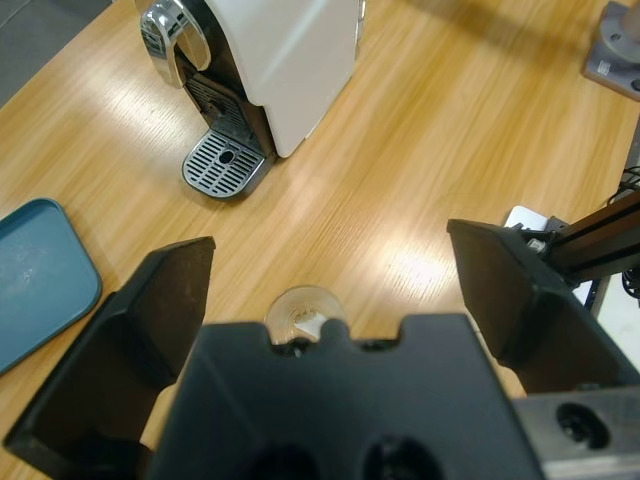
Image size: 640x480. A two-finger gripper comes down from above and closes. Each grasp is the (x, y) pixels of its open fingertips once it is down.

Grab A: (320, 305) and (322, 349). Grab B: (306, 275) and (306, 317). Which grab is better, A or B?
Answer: B

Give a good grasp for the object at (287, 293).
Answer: [[305, 280], [309, 312]]

